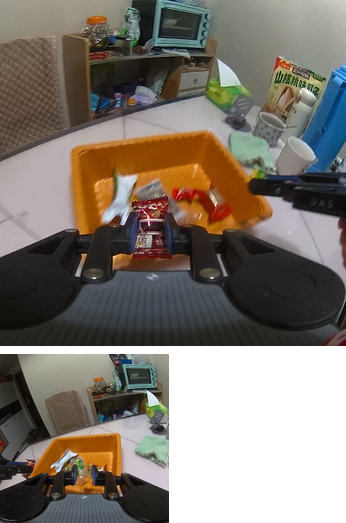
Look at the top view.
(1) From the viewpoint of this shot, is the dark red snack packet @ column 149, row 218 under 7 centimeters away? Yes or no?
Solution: No.
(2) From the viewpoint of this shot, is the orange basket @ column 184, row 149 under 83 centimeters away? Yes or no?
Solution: Yes.
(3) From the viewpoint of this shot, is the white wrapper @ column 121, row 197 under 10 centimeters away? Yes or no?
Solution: No.
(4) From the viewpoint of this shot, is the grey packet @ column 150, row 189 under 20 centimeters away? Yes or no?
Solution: No.
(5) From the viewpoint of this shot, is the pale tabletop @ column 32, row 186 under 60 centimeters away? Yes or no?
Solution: Yes.
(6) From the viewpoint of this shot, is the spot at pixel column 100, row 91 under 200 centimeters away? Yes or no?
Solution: Yes.
